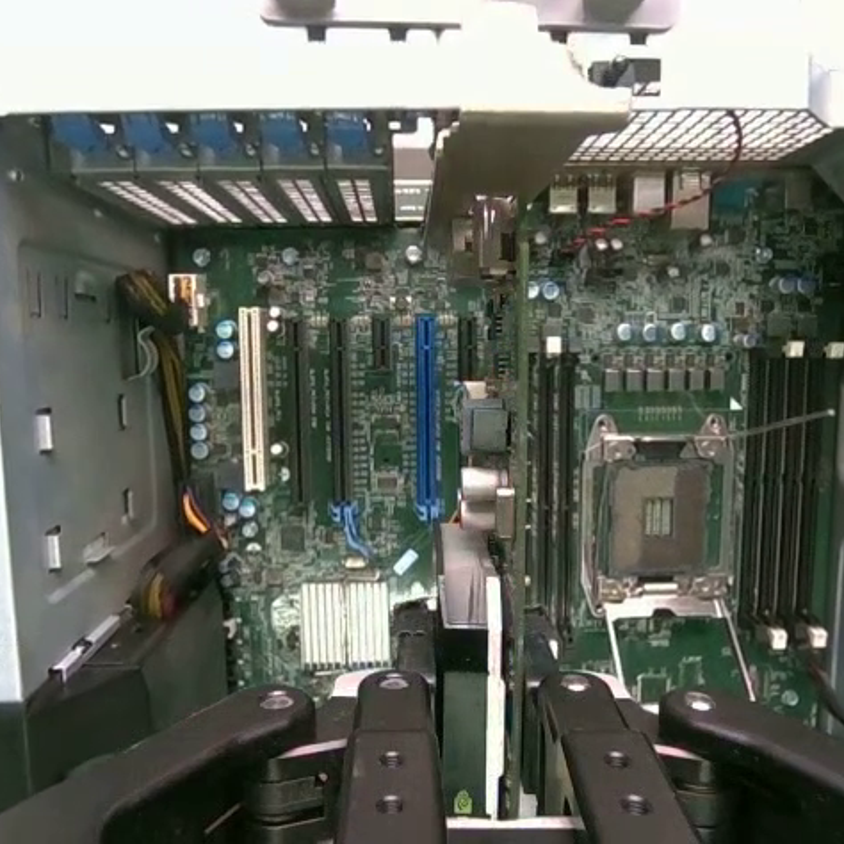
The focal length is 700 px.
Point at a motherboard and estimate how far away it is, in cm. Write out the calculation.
Pixel: (365, 373)
Endpoints: (189, 446), (830, 446)
Apparent span = 830 − 189 = 641 px
Actual span ≈ 31.6 cm
Depth = focal length × actual span ÷ apparent span = 700 × 31.6 ÷ 641 = 34.5 cm
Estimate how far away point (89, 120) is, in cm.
20.0
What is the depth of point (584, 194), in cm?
32.4
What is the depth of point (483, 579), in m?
0.130
